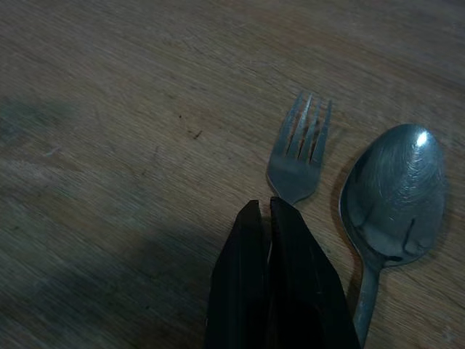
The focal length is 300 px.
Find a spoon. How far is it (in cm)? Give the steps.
Position in the image: (393, 193)
Edge pixels: (350, 239), (439, 228)
Size in the image = √((439 - 350)² + (239 - 228)²) = 90 px
Real size ≈ 3.2 cm
Distance = focal length · real size / size in the image = 300 · 3.2 / 90 = 10.7 cm
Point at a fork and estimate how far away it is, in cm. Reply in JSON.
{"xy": [298, 156], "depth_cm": 12.4}
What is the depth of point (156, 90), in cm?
14.2
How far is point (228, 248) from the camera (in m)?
0.08
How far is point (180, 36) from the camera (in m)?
0.17
